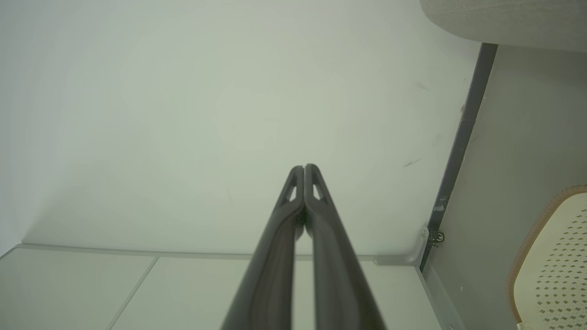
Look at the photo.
(1) The spot at pixel column 57, row 23 — depth (centimetres)?
Solution: roughly 62.0 cm
(2) Measure the spot at pixel column 413, row 174 to the small caster wheel at column 439, row 237, straight line. Answer in centimetres.
Solution: roughly 31.0 cm
(3) Depth to the small caster wheel at column 439, row 237, please. Answer in centimetres.
Solution: roughly 91.0 cm
(4) Hey, which is nearer the camera, the spot at pixel column 154, row 234 or the spot at pixel column 413, row 174?
Solution: the spot at pixel column 413, row 174
(5) What's the camera's distance to the spot at pixel column 205, row 261 (centimetres)?
Solution: roughly 103.7 cm
(6) From the camera, how far is the spot at pixel column 360, row 192 (centimetres)?
Solution: roughly 88.4 cm
(7) dist the spot at pixel column 360, row 192 to the spot at pixel column 205, row 261 (centimetres)?
Solution: roughly 76.0 cm
